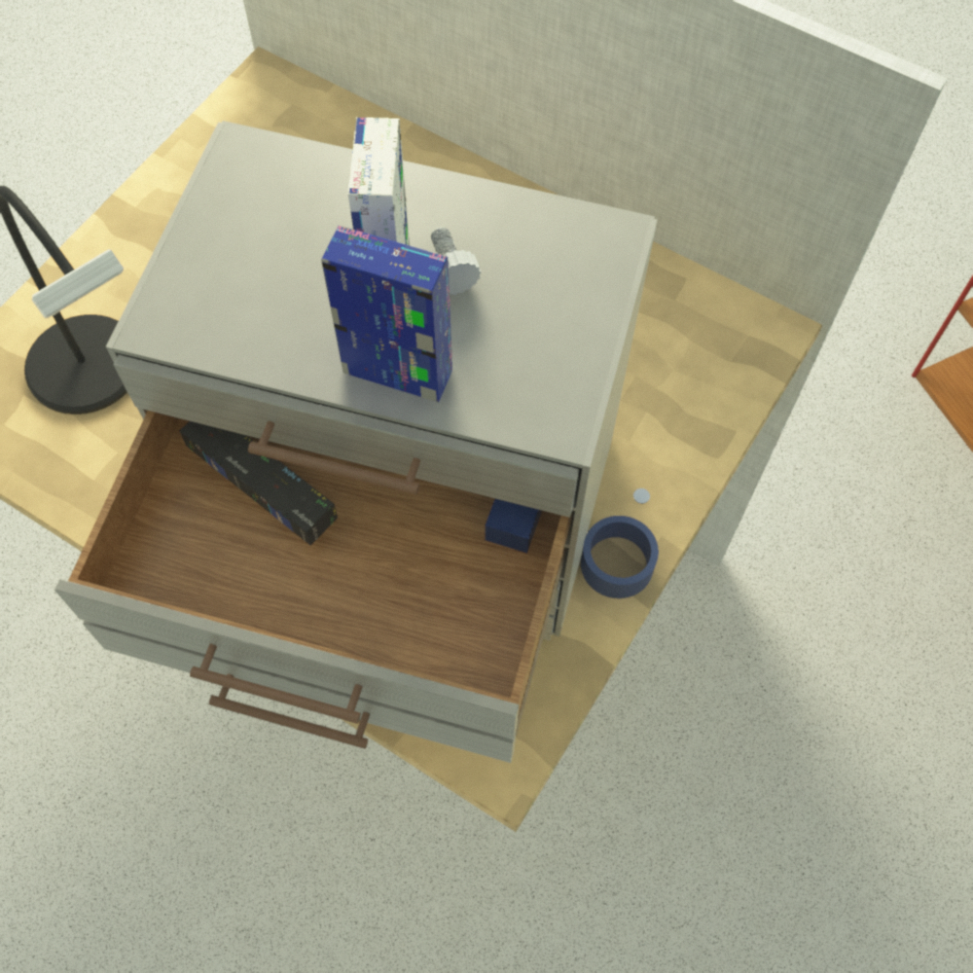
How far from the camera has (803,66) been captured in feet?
4.483

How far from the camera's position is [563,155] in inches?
67.93

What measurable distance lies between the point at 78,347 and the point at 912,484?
1765 mm

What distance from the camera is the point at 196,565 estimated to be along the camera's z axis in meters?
1.227

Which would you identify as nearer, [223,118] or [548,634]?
[548,634]

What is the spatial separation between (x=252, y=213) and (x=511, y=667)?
0.525 meters

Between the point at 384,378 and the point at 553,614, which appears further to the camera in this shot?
the point at 553,614

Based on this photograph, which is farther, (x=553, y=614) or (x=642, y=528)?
(x=642, y=528)

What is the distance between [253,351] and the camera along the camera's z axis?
113.2 centimetres

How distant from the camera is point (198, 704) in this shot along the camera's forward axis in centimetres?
235.1

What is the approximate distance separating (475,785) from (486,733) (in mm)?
271

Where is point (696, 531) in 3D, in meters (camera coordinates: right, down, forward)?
(0.274, 0.059, 1.558)

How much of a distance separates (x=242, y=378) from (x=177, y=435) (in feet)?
0.694

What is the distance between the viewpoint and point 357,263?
96.3cm

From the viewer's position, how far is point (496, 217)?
120.4 cm

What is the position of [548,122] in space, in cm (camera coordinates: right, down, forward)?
(8.7, -51.5, 168.8)

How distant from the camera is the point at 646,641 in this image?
2414mm
